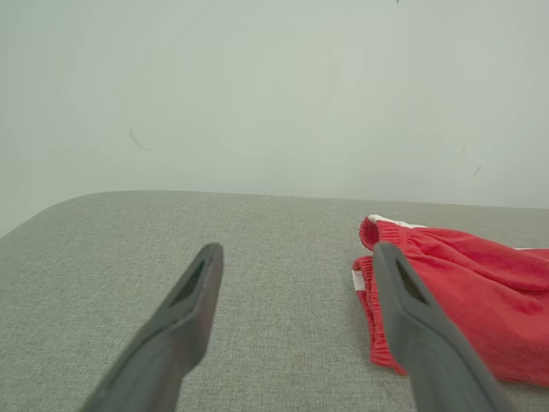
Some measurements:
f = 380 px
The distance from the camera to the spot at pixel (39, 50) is 22 inches.
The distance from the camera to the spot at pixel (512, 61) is 21 inches.
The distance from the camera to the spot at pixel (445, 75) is 21 inches.
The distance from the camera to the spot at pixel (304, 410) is 8 inches.
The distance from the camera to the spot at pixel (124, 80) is 22 inches.
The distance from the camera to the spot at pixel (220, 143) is 23 inches.
